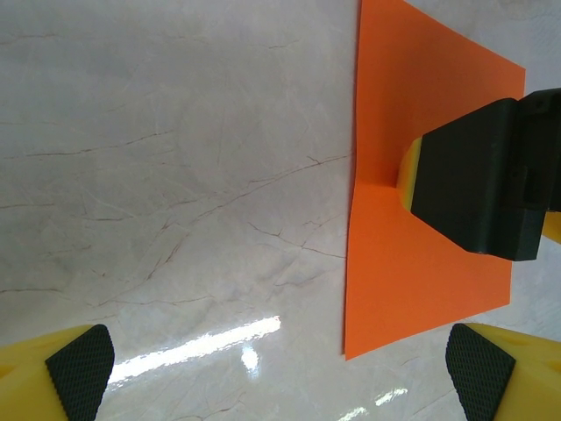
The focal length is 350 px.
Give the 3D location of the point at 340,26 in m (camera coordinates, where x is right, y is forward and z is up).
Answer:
(0.031, 0.164, 0.089)

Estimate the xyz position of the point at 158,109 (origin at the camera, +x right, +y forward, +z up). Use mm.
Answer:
(-41, 121, 36)

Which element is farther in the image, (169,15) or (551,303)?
(551,303)

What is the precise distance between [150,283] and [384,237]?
12.6 centimetres

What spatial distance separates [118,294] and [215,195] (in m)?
0.05

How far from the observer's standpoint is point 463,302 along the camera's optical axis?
0.24 metres

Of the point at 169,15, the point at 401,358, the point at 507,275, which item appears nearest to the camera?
the point at 169,15

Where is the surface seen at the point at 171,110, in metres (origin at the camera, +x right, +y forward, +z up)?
(-0.037, 0.123, 0.036)

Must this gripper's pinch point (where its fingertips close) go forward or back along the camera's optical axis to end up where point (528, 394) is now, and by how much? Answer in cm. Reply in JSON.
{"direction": "back", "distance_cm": 2.8}

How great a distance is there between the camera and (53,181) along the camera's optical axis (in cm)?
10.5

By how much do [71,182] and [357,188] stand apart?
12.7 centimetres

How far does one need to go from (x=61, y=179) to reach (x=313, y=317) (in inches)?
4.74

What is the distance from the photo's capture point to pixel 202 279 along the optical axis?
134 millimetres

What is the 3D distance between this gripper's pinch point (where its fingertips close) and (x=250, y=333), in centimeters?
5.8

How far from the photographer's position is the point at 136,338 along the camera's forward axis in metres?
0.12

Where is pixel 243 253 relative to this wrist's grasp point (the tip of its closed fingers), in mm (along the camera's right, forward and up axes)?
(-14, 50, 18)

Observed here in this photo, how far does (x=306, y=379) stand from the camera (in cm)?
16.6

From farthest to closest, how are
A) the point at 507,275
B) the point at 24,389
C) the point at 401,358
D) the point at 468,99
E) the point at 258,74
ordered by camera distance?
the point at 507,275 → the point at 468,99 → the point at 401,358 → the point at 258,74 → the point at 24,389

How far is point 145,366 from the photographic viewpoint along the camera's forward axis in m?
0.12

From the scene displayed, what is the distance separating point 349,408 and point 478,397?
0.12m

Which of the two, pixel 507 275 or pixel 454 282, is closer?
pixel 454 282

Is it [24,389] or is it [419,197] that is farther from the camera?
[419,197]

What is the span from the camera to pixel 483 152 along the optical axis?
0.14m

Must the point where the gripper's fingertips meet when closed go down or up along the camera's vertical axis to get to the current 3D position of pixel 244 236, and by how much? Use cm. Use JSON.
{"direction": "up", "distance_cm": 2.5}

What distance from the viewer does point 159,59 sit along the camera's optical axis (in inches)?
4.72

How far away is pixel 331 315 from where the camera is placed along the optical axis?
17.3 centimetres
